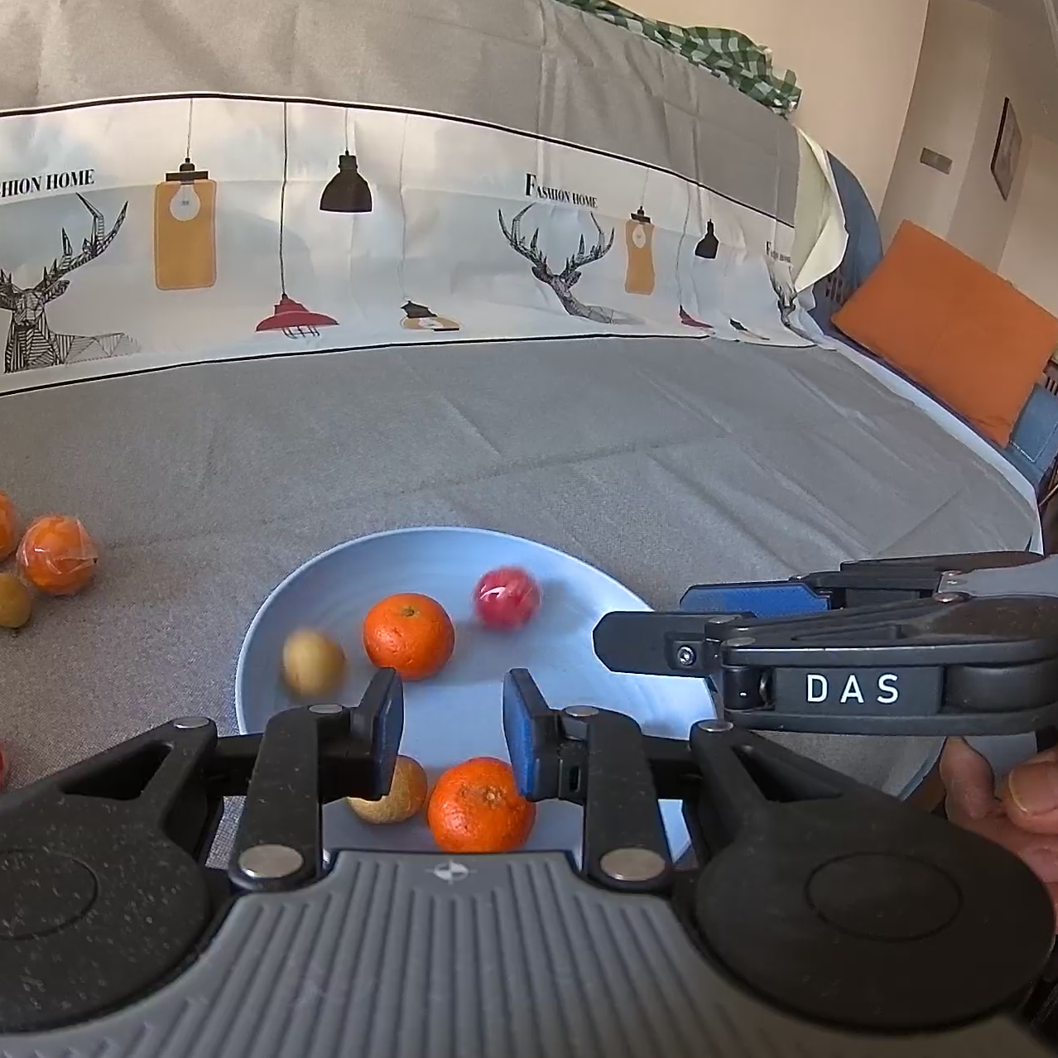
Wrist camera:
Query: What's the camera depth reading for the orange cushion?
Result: Depth: 104.3 centimeters.
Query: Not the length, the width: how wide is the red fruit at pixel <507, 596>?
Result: It measures about 3.1 centimeters.
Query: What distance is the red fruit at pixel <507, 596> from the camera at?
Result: Maybe 27.9 centimeters.
